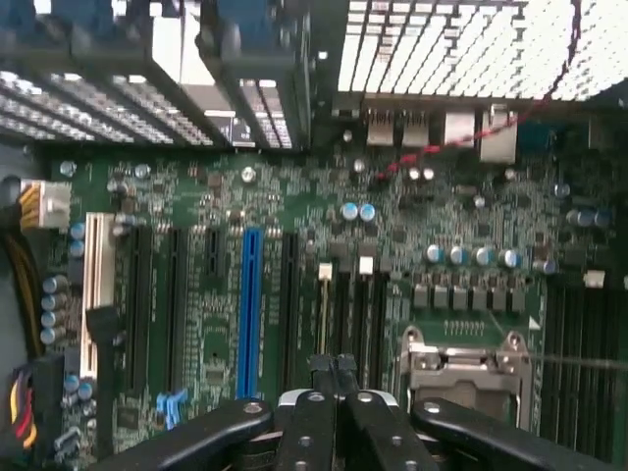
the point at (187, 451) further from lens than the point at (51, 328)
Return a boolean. false
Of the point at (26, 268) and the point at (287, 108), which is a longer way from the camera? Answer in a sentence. The point at (26, 268) is farther.
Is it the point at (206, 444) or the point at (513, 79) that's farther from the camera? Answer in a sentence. That would be the point at (513, 79).
